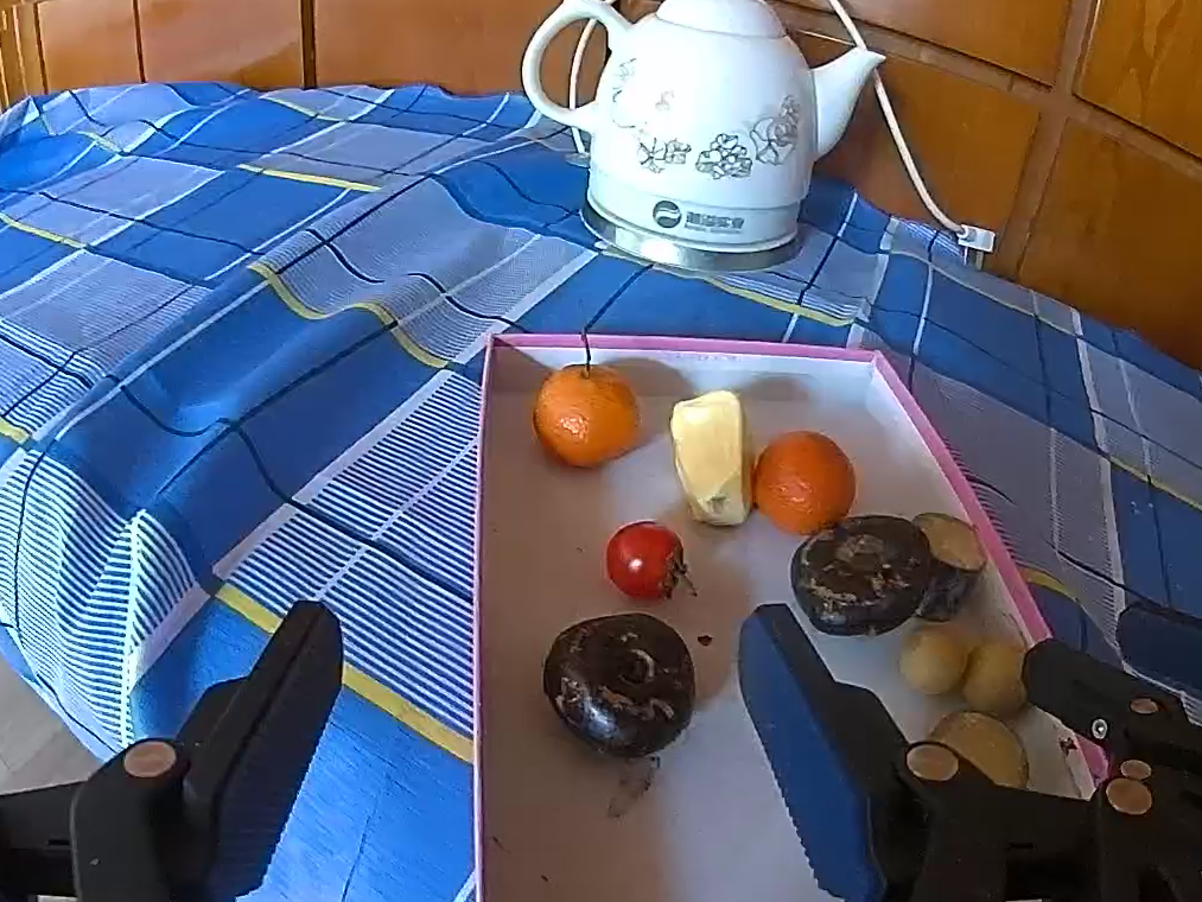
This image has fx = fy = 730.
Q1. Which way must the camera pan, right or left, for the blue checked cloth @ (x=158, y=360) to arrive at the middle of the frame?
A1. Left.

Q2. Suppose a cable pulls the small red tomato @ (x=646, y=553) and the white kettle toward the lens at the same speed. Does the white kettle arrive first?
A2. No.

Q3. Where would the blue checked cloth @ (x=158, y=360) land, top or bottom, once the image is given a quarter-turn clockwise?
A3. Top.

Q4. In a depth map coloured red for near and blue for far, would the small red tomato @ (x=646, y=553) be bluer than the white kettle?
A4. No.

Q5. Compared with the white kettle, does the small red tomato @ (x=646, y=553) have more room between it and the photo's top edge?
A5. Yes.

